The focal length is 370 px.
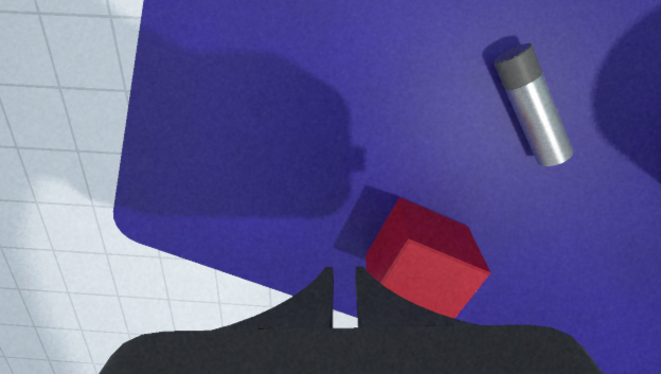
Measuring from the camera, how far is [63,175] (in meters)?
0.190

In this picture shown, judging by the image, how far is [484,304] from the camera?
8.06 inches

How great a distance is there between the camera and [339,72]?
0.157 meters

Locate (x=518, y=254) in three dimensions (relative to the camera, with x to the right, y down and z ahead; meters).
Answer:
(0.097, 0.035, 0.189)

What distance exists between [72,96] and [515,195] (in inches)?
8.25

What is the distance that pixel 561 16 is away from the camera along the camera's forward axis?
142 mm

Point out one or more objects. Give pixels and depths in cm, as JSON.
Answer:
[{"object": "battery", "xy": [534, 105], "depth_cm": 14.3}, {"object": "cube", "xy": [427, 259], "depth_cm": 14.9}]

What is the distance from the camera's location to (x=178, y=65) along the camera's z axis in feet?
0.530

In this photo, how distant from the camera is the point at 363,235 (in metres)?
0.191

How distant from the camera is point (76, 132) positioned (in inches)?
7.06

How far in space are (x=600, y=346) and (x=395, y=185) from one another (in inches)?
6.28

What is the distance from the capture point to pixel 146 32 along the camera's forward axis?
6.17 inches

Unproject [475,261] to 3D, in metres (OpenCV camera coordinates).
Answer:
(0.061, 0.031, 0.154)

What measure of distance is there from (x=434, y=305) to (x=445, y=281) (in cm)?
1.4

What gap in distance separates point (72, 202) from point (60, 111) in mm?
49
